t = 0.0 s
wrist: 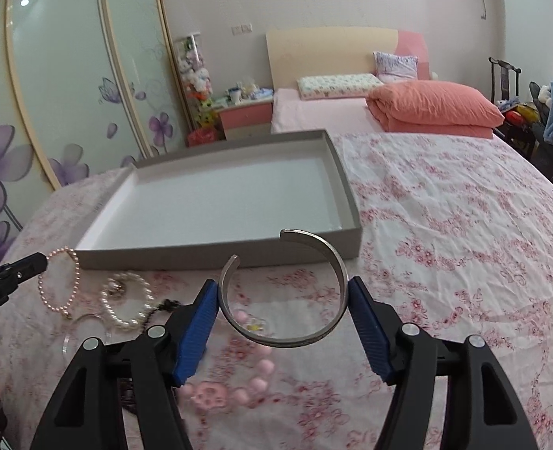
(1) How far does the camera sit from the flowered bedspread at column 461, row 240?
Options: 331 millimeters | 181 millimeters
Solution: 181 millimeters
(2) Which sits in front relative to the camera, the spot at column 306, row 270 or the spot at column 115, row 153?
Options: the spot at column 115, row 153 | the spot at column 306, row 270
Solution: the spot at column 306, row 270
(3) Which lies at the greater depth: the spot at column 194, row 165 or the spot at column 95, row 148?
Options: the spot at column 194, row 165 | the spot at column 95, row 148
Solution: the spot at column 95, row 148
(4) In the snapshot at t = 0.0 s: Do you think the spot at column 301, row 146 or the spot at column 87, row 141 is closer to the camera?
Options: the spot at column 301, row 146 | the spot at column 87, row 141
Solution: the spot at column 301, row 146
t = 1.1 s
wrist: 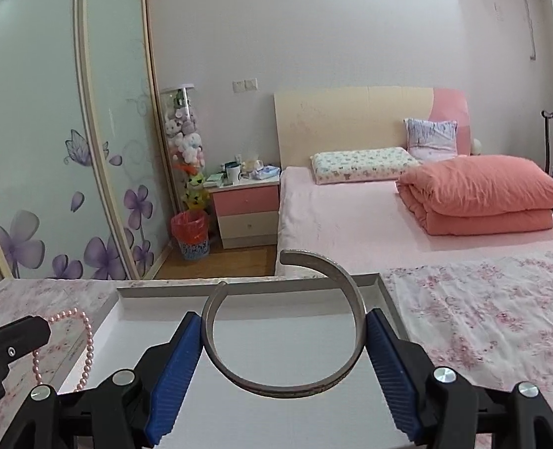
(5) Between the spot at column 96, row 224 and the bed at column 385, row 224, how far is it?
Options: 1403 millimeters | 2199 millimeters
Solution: 1403 millimeters
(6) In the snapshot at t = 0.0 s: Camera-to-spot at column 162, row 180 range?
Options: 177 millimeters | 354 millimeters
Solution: 354 millimeters
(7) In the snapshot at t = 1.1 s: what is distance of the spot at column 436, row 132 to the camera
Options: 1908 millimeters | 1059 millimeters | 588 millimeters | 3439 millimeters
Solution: 1908 millimeters
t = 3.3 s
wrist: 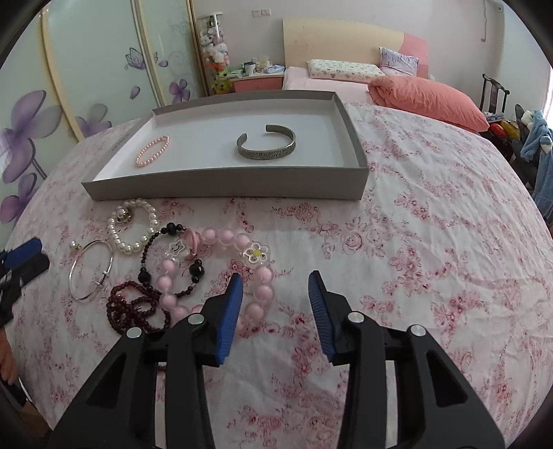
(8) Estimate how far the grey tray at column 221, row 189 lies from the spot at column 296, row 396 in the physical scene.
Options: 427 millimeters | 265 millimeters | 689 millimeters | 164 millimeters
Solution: 164 millimeters
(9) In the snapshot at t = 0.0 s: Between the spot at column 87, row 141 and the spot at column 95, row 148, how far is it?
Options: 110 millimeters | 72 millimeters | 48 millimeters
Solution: 72 millimeters
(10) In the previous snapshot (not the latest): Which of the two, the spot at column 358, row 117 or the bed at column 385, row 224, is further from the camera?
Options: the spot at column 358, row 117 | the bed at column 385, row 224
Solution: the spot at column 358, row 117
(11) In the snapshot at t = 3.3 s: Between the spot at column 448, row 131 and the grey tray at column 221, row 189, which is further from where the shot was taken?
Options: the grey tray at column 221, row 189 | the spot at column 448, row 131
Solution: the spot at column 448, row 131
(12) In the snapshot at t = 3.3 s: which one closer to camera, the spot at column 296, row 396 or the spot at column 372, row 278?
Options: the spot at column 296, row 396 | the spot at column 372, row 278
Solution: the spot at column 296, row 396
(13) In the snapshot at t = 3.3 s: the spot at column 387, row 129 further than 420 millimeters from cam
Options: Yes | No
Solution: No
